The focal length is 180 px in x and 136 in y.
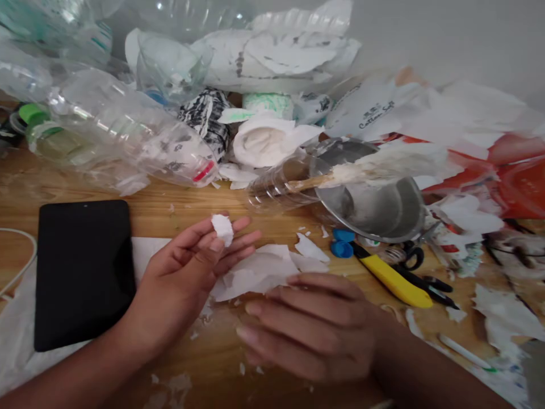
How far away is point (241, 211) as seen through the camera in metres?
0.243

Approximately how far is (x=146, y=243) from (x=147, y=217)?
0.129ft

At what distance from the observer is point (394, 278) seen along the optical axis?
1.055 feet

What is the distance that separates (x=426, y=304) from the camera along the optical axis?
0.336m

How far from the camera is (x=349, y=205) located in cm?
36.0

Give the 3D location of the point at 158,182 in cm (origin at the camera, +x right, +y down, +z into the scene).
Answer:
(-14.0, -3.6, 19.5)

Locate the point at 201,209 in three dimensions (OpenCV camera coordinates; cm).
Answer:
(-8.9, 0.9, 21.2)

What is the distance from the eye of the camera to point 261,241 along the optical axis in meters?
0.245

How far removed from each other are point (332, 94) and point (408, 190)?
0.249 metres

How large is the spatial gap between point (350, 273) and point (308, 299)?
0.193 m

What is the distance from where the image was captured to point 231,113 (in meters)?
0.191

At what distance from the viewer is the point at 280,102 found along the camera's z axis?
218mm

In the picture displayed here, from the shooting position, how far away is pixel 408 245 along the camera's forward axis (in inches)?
14.81

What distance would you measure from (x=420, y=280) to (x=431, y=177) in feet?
0.727

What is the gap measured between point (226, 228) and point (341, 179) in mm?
120

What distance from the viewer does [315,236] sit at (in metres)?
0.294

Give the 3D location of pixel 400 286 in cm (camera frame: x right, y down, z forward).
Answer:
(17.1, 15.5, 32.2)
